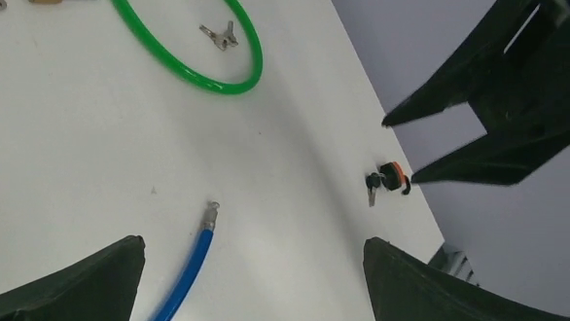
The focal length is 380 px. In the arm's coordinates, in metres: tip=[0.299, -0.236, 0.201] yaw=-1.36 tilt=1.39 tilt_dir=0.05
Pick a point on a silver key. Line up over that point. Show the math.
Silver key: pixel (225, 39)
Spot straight below the gripper: (92, 308)
Offset right in the picture ~ 0.096 m
Offset up in the picture ~ 0.337 m
Picture right, in the arm's axes = (cos(yaw), sin(yaw)) = (cos(-1.36), sin(-1.36)) = (0.209, -0.978)
Picture up, in the arm's axes = (-sin(yaw), cos(yaw)) = (0.978, 0.209)
Move = offset right * picture right + offset up * picture up = 0.096 * (0.209, -0.978) + 0.337 * (0.978, 0.209) = (0.350, -0.023) m
Target = tip + move = (0.299, -0.236) + (0.350, -0.023) = (0.649, -0.259) m
Distance to move = sqrt(0.350**2 + (-0.023)**2) = 0.351 m
Lined up already (within 0.02 m)? 0.351 >= 0.02, so no
